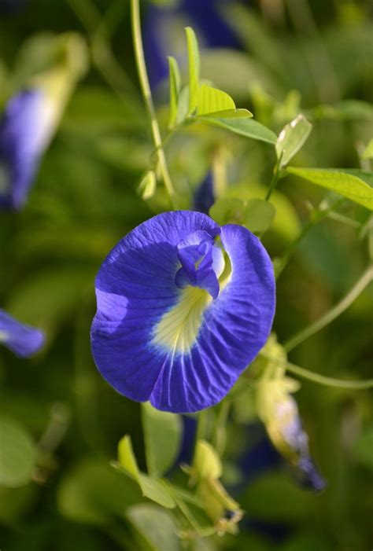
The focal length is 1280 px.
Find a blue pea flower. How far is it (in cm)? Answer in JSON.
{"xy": [181, 310], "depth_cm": 28.7}
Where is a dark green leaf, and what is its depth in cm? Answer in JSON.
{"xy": [160, 438], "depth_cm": 33.8}
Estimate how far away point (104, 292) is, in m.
0.278
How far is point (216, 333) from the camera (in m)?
0.277
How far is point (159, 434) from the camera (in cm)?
33.8
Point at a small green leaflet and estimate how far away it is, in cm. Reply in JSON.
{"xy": [193, 68], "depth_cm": 30.2}
